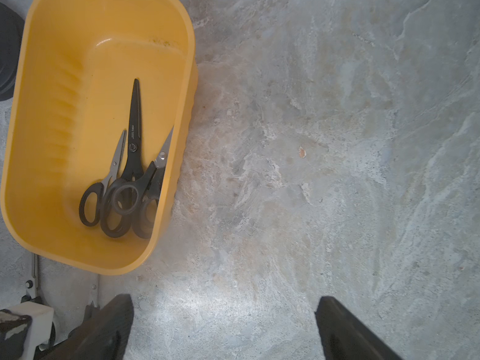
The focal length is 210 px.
Which is the shorter reach from the fingertips, the shallow mustard-yellow plastic storage box at (100, 39) or the scissors at (98, 188)? Reply in plain English.
Answer:
Measured against the shallow mustard-yellow plastic storage box at (100, 39) and the scissors at (98, 188), the gripper tips sit closer to the scissors.
